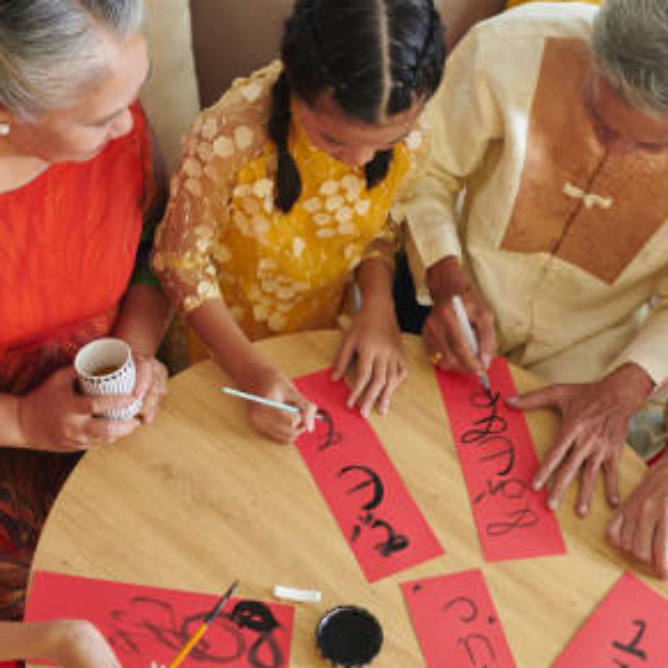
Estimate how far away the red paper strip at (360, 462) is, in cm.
139.6
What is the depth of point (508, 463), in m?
1.45
